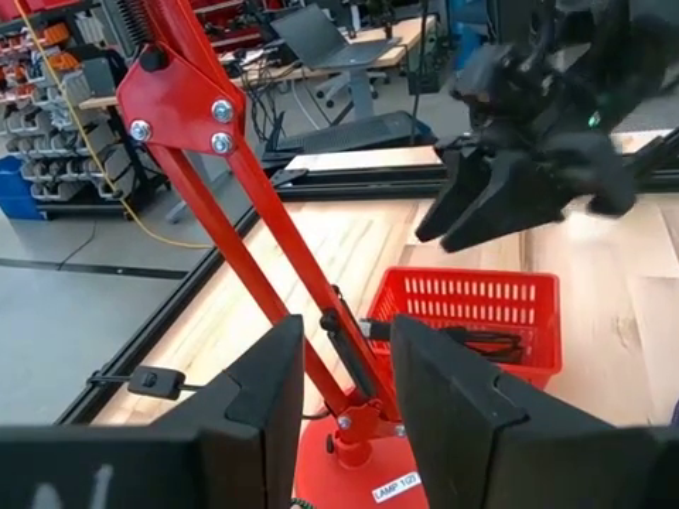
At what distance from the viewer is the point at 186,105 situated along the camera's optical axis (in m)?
0.186

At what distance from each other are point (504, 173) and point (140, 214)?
3111 millimetres

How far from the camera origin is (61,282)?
2.475m

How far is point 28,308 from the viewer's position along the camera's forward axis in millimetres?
2312

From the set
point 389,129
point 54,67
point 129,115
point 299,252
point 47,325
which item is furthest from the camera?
point 54,67

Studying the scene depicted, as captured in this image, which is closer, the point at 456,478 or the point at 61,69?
the point at 456,478

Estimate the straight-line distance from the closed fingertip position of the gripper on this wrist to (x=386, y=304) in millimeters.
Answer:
329

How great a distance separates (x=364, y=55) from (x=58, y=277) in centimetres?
207.2

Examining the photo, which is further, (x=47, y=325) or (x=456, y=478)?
(x=47, y=325)

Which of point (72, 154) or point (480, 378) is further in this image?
point (72, 154)

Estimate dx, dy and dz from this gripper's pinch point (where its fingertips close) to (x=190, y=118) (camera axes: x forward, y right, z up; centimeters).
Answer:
(7.9, -6.6, 7.8)

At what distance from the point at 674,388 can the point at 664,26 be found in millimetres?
253

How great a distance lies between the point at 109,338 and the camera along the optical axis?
1.974 m

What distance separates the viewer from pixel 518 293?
16.11 inches

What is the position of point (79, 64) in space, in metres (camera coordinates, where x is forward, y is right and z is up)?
(2.430, -1.433, 1.051)

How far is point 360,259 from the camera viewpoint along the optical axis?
572 millimetres

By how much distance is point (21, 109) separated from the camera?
2829 mm

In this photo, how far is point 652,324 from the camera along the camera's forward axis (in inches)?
15.88

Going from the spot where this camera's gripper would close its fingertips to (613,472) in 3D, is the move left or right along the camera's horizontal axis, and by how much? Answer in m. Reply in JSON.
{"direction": "right", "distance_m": 0.022}

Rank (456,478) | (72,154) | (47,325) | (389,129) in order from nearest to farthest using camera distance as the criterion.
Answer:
(456,478), (389,129), (47,325), (72,154)

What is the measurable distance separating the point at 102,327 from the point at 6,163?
2095mm

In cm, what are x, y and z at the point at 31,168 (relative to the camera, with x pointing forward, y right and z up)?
(305.6, -215.5, 60.0)

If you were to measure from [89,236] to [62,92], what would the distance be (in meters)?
0.937

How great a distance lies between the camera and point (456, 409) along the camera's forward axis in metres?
0.073

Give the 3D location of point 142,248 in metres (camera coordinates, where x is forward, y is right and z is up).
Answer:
(2.623, -1.163, 0.037)

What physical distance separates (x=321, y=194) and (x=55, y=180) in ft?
9.871

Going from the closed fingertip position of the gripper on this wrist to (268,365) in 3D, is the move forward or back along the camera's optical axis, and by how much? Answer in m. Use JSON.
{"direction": "back", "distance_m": 0.033}
